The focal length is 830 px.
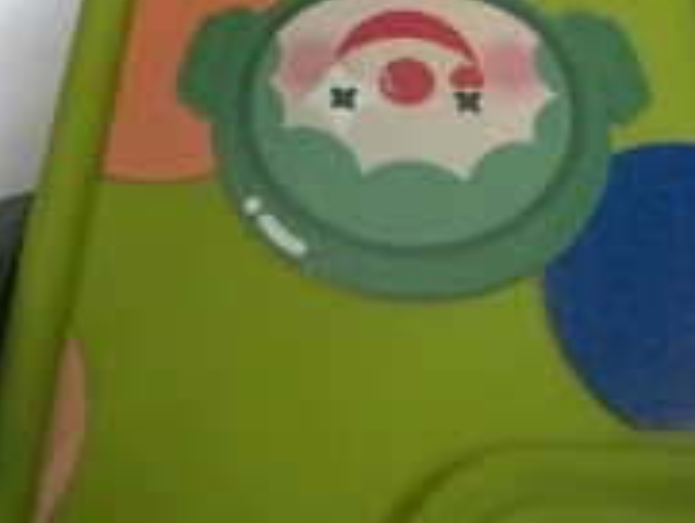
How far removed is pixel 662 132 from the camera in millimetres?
78

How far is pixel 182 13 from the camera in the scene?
84mm

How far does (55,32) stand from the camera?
0.17m

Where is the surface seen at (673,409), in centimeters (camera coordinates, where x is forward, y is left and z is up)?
(6.8, -2.6, -1.2)

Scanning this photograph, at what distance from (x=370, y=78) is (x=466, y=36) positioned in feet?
0.04

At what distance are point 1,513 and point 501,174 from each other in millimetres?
50

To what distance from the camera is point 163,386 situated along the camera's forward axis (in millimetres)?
68

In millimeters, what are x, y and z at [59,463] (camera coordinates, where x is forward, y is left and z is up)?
(66, 23, -16)

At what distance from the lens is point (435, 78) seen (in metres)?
0.08

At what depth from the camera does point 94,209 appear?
0.243ft

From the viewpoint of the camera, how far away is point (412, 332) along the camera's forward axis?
70mm

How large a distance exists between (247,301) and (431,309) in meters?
0.02

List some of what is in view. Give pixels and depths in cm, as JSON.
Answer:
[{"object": "case", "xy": [405, 205], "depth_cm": 7.5}]

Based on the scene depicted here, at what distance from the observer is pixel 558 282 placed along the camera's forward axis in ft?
0.24
